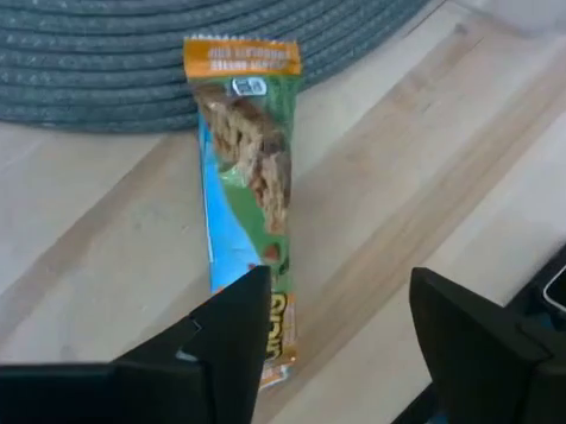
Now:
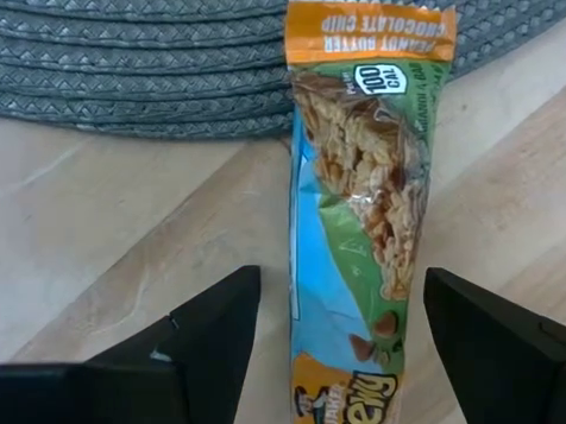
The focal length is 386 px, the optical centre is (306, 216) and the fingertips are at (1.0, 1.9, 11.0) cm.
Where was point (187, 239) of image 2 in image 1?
[127, 207]
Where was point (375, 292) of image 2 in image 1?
[261, 230]
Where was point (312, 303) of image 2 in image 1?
[221, 245]
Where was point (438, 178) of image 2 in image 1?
[309, 156]
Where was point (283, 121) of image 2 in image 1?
[192, 118]
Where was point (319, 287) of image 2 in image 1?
[225, 233]
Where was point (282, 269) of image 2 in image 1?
[200, 224]
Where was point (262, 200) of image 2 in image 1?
[181, 176]
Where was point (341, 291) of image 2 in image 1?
[239, 232]
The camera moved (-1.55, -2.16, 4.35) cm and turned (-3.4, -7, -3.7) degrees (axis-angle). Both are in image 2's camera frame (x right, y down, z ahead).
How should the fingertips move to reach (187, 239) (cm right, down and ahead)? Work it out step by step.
In image 1: (127, 207)
Lens distortion: small
With the camera's turn undone = (127, 207) rotated by (3.4, 7, 3.7) degrees = (183, 175)
Parallax in y = 175 - 239 = -64 px
Pixels from centre = 175 - 216 = -41 px
Depth = (focal length * move down - pixels from centre * move ahead) / parallax = (386 * (-2.16) - (-41) * 4.35) / (-64) = (-833.76 - (-178.35)) / (-64) = -655.41 / (-64) = 10.2 cm
Right of the camera = (x - centre x) * depth / focal length = (187 - 306) * 10.2 / 386 = -3.1 cm
Down from the camera = (y - centre y) * depth / focal length = (239 - 216) * 10.2 / 386 = 0.6 cm
Offset = (right, down, depth) - fingertips = (-3.1, 0.6, 10.2) - (1.0, 1.9, 11.0) = (-4.1, -1.3, -0.8) cm
Between the fingers? maybe
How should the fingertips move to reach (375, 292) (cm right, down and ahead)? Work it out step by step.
In image 1: (261, 230)
Lens distortion: small
With the camera's turn undone = (261, 230) rotated by (3.4, 7, 3.7) degrees = (308, 206)
Parallax in y = 206 - 292 = -86 px
Pixels from centre = 206 - 216 = -10 px
Depth = (focal length * move down - pixels from centre * move ahead) / parallax = (386 * (-2.16) - (-10) * 4.35) / (-86) = (-833.76 - (-43.5)) / (-86) = -790.26 / (-86) = 9.2 cm
Right of the camera = (x - centre x) * depth / focal length = (375 - 306) * 9.2 / 386 = 1.6 cm
Down from the camera = (y - centre y) * depth / focal length = (292 - 216) * 9.2 / 386 = 1.8 cm
Offset = (right, down, depth) - fingertips = (1.6, 1.8, 9.2) - (1.0, 1.9, 11.0) = (0.6, -0.1, -1.8) cm
Between the fingers? yes
